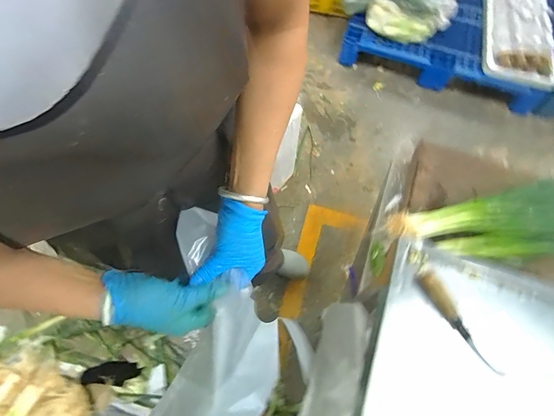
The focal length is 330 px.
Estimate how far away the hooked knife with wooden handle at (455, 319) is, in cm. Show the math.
Edges: (421, 271), (498, 374)
Actual size: about 19.8 cm
Size in pixels = sqrt((498 - 421)^2 + (374 - 271)^2) = 129 px
Distance = focal length * actual size / size in pixels = 330 * 19.8 / 129 = 50.7 cm
